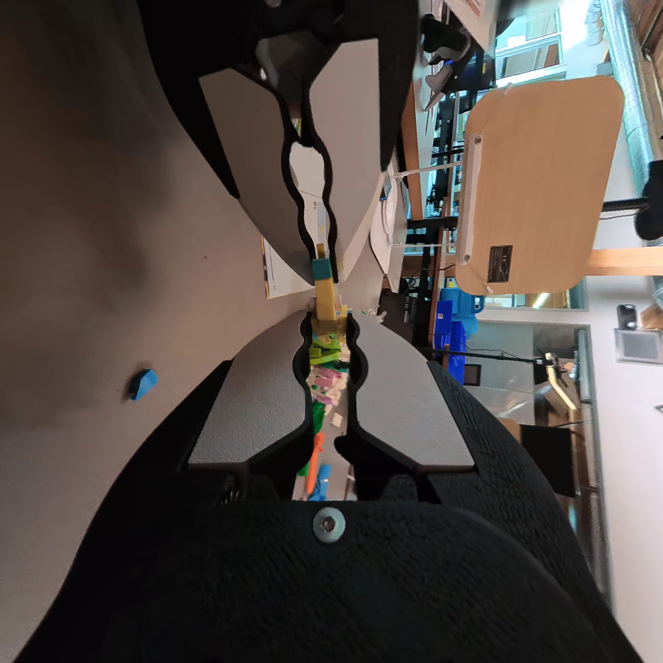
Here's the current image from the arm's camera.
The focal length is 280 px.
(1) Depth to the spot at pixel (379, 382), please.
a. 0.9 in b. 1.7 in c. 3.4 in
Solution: c. 3.4 in
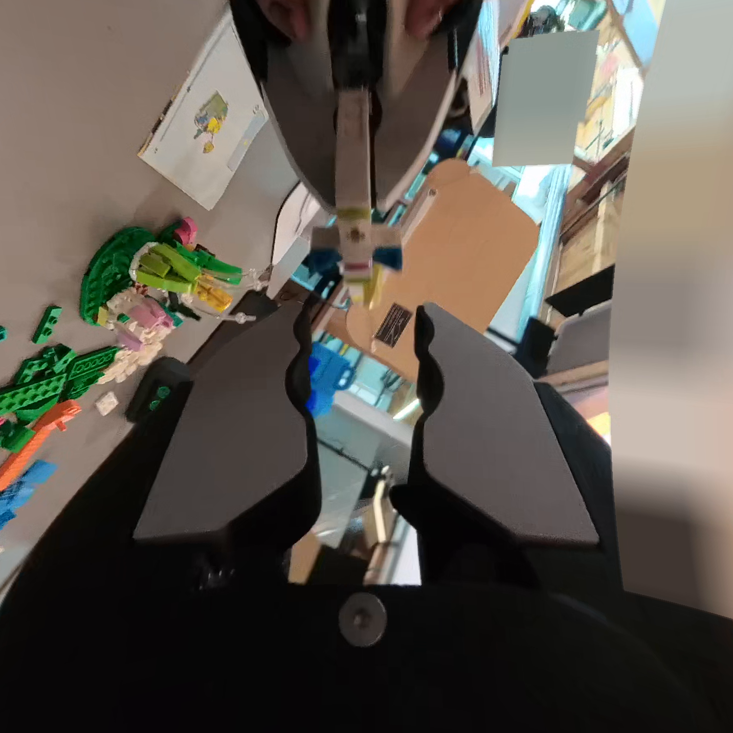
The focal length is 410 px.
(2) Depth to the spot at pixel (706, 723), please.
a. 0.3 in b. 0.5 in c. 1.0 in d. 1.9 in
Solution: d. 1.9 in
